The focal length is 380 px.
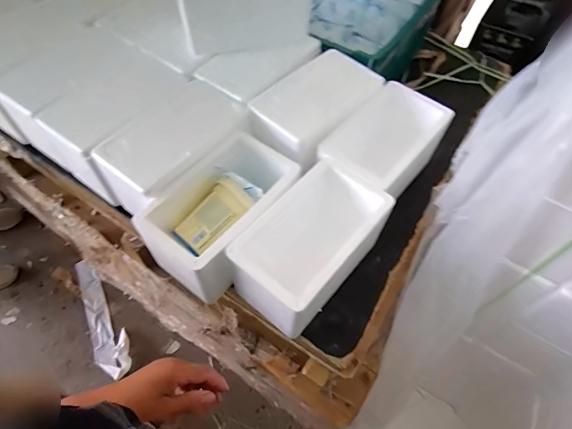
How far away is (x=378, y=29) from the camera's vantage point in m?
1.001

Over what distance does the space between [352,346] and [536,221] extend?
339mm

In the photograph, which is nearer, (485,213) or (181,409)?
(181,409)

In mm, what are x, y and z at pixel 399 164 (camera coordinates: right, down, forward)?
(198, -87, 660)

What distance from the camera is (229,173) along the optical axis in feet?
2.213

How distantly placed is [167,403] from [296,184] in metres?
0.368

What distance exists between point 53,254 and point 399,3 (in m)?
1.528

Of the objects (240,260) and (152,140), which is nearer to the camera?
(240,260)

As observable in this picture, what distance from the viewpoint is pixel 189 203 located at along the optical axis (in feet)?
2.188

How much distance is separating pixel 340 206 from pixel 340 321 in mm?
200

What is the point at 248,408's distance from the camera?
4.232 ft

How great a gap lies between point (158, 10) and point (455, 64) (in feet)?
2.546

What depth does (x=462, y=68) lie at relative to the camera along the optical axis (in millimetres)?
1033

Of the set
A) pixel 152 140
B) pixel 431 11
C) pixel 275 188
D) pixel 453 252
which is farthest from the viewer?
pixel 431 11

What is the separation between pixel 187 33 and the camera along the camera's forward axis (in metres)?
0.725

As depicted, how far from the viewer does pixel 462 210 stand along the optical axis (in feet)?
1.673

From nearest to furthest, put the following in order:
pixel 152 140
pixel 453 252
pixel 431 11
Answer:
pixel 453 252
pixel 152 140
pixel 431 11

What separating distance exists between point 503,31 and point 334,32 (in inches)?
23.67

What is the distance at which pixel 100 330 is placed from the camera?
138.6 cm

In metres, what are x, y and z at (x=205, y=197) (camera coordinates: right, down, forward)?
(-0.144, -0.030, 0.678)

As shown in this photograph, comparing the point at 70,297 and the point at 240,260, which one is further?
the point at 70,297

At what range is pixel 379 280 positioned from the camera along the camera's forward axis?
715mm

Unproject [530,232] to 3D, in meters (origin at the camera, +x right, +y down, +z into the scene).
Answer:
(0.337, 0.025, 0.525)
